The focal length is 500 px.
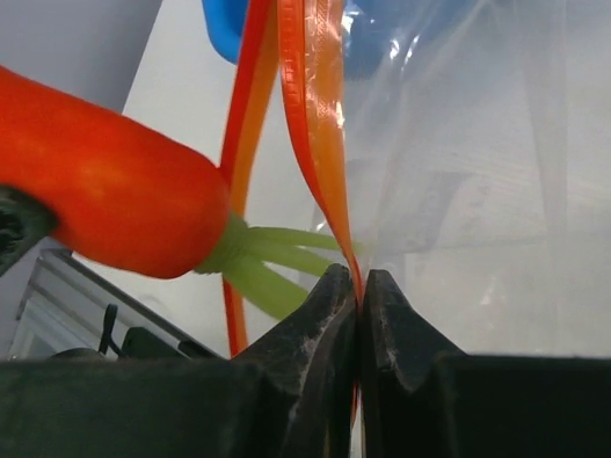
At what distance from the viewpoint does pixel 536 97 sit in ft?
1.090

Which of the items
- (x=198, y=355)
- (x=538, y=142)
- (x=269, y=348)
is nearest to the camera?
(x=269, y=348)

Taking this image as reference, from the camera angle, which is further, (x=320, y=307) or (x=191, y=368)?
(x=320, y=307)

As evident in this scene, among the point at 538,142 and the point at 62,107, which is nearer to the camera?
the point at 62,107

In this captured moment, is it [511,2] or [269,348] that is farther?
[511,2]

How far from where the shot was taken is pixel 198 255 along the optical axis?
0.483 feet

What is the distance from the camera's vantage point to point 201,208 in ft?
0.466

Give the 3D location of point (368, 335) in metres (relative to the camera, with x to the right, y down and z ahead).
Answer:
(0.013, 0.022, 0.102)

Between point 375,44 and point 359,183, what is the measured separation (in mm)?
106

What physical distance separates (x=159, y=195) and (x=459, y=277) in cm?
26.5

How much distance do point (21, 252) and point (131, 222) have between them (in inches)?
1.23

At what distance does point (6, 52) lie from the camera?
0.530 metres

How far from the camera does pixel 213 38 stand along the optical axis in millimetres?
336

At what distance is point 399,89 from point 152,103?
0.310 meters

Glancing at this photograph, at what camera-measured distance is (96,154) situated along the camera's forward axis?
5.13 inches

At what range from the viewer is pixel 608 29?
0.311m

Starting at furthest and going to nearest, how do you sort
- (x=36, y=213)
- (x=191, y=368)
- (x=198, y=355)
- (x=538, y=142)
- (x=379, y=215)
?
(x=198, y=355) > (x=379, y=215) > (x=538, y=142) > (x=36, y=213) > (x=191, y=368)

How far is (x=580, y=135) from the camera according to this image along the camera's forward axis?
314 millimetres

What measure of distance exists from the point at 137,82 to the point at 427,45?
36.0cm

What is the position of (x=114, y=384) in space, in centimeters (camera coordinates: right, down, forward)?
(-1.3, 1.0, 3.5)

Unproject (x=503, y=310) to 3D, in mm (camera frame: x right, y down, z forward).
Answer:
(136, 56, 330)

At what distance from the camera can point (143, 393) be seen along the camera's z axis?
1.36 inches

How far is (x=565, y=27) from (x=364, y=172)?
0.175 meters
